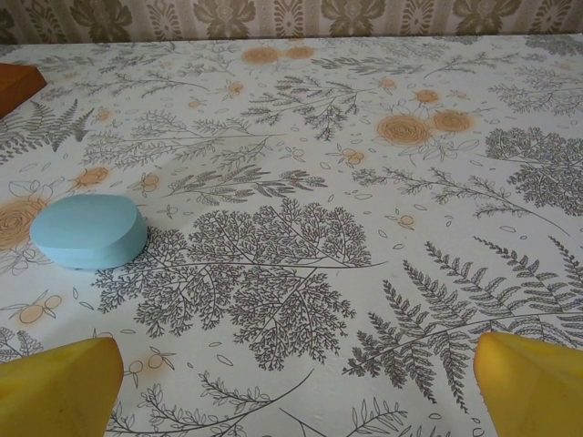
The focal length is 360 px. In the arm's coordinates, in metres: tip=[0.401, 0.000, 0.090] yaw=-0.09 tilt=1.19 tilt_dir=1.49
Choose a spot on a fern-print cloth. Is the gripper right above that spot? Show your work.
Fern-print cloth: at (361, 204)
Spot straight below the gripper: (304, 424)
Gap right in the picture ≈ 0.040 m
Gap up in the picture ≈ 0.125 m
Picture right, in the arm's axes = (cos(yaw), sin(yaw)) = (cos(-0.09), sin(-0.09)) = (0.996, -0.090)
Picture up, in the arm's axes = (-sin(yaw), cos(yaw)) = (0.090, 0.996)
Move = gap right · picture right + gap up · picture up = 0.040 · (0.996, -0.090) + 0.125 · (0.090, 0.996) = (0.051, 0.121) m
New position = tip + move = (0.401, 0.000) + (0.051, 0.121) = (0.452, 0.121) m
Distance to move = √(0.051² + 0.121²) = 0.131 m
Lined up (within 0.02 m)? 0.131 ≥ 0.02, so no
